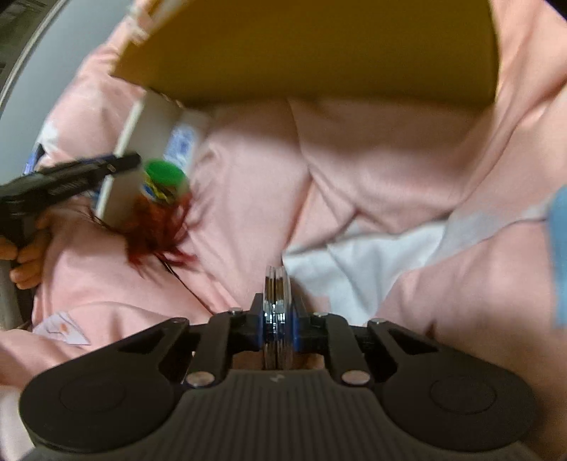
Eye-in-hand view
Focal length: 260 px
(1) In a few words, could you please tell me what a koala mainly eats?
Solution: Eucalyptus leaves
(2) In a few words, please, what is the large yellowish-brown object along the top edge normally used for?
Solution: Storing or carrying things
(3) Next: the yellow cardboard box at (312, 49) or the point at (110, 358), which is closer to the camera?
Solution: point at (110, 358)
(4) The green-capped bottle at (163, 181) vs the point at (363, 310): is the first one nearer the camera? Write 1 for yes and 0 for no.
Solution: 0
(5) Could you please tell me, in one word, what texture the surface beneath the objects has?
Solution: Wrinkled
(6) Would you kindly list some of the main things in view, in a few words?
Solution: Pink fabric, cardboard box, black grippers, a hand
(7) So how far away from us is the point at (367, 147) in this picture in centimetres?
Solution: 14.9
(8) What depth does the camera see the rumpled pink bedcover at (372, 170) at in centimetres?
Solution: 14.7
